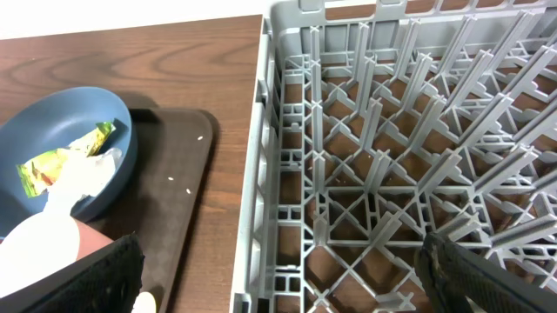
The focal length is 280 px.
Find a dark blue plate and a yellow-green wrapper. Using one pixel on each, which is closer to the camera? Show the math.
Dark blue plate: pixel (63, 116), depth ≈ 38.9 cm
Yellow-green wrapper: pixel (39, 170), depth ≈ 34.3 cm
Depths: 34.3 < 38.9
Answer: yellow-green wrapper
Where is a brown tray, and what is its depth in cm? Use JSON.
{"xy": [150, 212], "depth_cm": 32.9}
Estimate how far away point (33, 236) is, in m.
0.23
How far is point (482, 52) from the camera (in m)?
0.26
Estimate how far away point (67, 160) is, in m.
0.33
